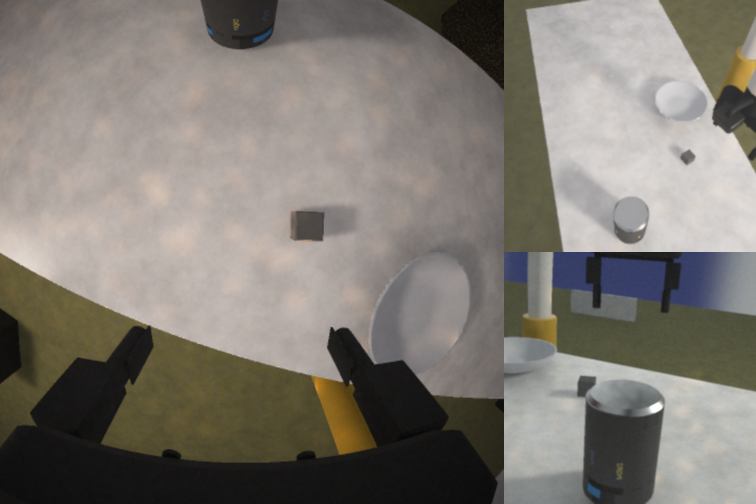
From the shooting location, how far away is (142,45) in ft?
0.717

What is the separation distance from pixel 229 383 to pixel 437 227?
3.179 feet

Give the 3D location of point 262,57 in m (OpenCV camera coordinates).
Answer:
(0.015, -0.209, 0.228)

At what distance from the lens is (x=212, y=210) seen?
0.829 ft

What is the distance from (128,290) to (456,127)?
45.3cm

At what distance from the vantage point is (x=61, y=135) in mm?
232

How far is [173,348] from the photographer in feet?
3.111

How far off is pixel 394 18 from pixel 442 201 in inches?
10.14

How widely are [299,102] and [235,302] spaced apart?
0.721 feet

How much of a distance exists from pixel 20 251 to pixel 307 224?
0.357 m

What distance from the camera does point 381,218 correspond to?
0.259 m

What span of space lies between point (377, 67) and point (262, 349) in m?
0.356

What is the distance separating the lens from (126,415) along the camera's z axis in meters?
1.008

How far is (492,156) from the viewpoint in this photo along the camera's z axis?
0.815 ft

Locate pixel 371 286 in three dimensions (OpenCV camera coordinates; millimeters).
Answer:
(133, 37, 270)

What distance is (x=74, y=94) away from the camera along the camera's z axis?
0.224 metres

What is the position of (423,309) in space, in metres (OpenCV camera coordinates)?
(0.214, 0.070, 0.273)

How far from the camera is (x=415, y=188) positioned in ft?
0.834
